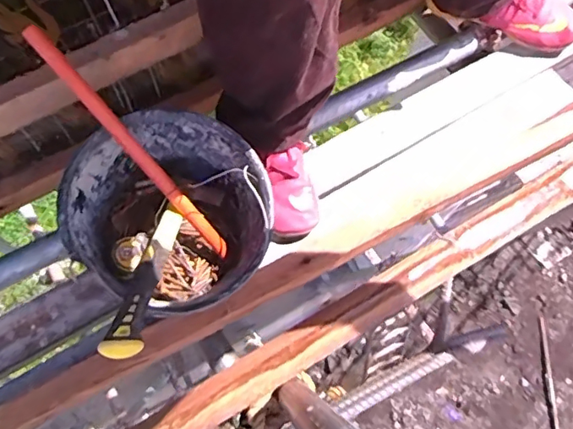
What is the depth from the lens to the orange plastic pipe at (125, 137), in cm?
68.2
